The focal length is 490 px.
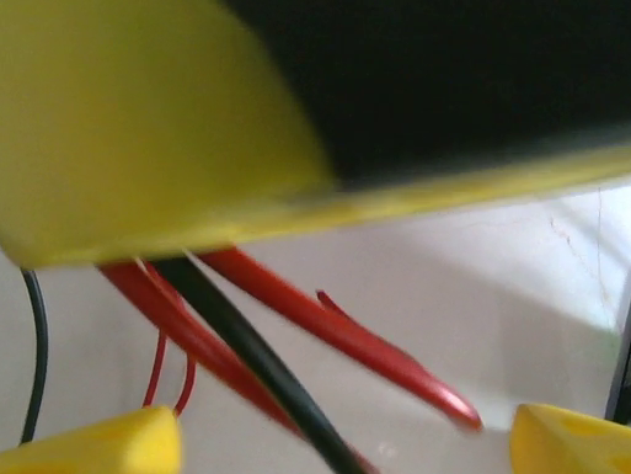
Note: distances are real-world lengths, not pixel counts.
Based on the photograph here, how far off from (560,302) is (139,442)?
32.7cm

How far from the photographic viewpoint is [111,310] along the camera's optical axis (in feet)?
0.704

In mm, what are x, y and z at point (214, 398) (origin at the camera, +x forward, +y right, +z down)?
(215, -45, 72)

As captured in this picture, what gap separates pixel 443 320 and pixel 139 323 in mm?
170

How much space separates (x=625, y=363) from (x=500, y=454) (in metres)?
0.146

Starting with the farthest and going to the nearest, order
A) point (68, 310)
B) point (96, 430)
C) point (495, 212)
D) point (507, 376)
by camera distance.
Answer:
point (495, 212), point (507, 376), point (68, 310), point (96, 430)

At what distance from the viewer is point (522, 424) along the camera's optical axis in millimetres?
85

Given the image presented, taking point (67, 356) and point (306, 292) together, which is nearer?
point (67, 356)

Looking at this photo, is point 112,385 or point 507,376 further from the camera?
point 507,376

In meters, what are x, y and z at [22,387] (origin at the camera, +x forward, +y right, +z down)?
(0.189, -0.114, 0.058)

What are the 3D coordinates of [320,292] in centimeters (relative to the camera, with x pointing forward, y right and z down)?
(25.9, 0.3, 3.0)

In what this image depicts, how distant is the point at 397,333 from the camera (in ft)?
0.883

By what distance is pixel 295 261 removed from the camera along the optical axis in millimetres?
263

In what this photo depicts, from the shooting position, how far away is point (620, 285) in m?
0.374

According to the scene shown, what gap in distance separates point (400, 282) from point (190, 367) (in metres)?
0.131

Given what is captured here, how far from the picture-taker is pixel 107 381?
0.202 metres

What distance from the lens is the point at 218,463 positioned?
0.205 meters

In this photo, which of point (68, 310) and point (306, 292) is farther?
point (306, 292)

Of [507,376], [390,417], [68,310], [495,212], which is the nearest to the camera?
[68,310]

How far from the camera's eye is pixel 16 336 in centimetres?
19.6

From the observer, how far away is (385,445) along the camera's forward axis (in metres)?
0.237

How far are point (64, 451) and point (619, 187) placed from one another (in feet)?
1.602

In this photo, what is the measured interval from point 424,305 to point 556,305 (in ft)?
0.377
